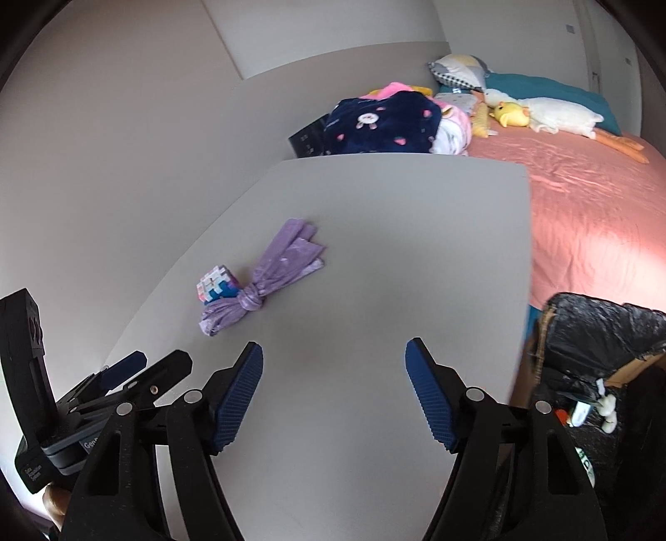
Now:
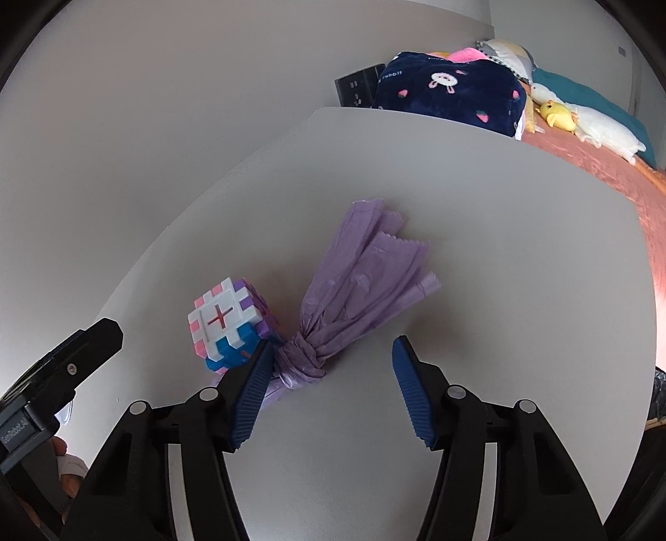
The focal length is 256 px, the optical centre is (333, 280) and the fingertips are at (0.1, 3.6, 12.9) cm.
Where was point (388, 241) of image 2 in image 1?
[302, 243]
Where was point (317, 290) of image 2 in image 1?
[261, 263]
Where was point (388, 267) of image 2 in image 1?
[300, 255]
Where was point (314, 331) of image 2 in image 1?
[259, 282]
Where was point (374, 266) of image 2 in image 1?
[292, 255]
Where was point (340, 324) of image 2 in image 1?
[272, 280]
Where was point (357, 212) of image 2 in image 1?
[290, 224]
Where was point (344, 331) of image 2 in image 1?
[273, 284]
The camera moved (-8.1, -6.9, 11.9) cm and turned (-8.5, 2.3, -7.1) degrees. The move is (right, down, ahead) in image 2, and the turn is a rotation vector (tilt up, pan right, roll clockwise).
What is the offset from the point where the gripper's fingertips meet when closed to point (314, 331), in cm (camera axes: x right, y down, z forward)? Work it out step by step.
Match in image 1: (259, 282)
Lens distortion: small
With the camera's turn undone = (259, 282) rotated by (8.5, -2.3, 7.1) degrees = (249, 234)
Disparity in y = 234 - 331 = -97 px
Pixels from centre = 234 - 280 = -46 px
Depth = (focal length · move down - pixels from centre · move ahead) / disparity = (256 · (-6.9) - (-46) · 11.9) / (-97) = (-1766.4 - (-547.4)) / (-97) = -1219 / (-97) = 12.6 cm
Right of the camera = (x - centre x) · depth / focal length = (314 - 333) · 12.6 / 256 = -0.9 cm
Down from the camera = (y - centre y) · depth / focal length = (331 - 280) · 12.6 / 256 = 2.5 cm
From the fingertips = (right, down, depth) - fingertips = (-0.9, 2.5, 12.6) - (0.1, 3.6, 12.9) = (-1.0, -1.1, -0.3) cm
Between the fingers? maybe
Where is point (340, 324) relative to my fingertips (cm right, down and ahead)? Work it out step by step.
Match in image 1: (272, 280)
Lens distortion: small
With the camera's turn undone = (272, 280) rotated by (8.5, -2.3, 7.1) degrees = (263, 233)
Disparity in y = 233 - 324 = -91 px
Pixels from centre = 233 - 280 = -47 px
Depth = (focal length · move down - pixels from centre · move ahead) / disparity = (256 · (-6.9) - (-47) · 11.9) / (-91) = (-1766.4 - (-559.3)) / (-91) = -1207.1 / (-91) = 13.3 cm
Right of the camera = (x - centre x) · depth / focal length = (340 - 333) · 13.3 / 256 = 0.4 cm
Down from the camera = (y - centre y) · depth / focal length = (324 - 280) · 13.3 / 256 = 2.3 cm
From the fingertips = (right, down, depth) - fingertips = (0.4, 2.3, 13.3) - (0.1, 3.6, 12.9) = (0.3, -1.3, 0.4) cm
Between the fingers? maybe
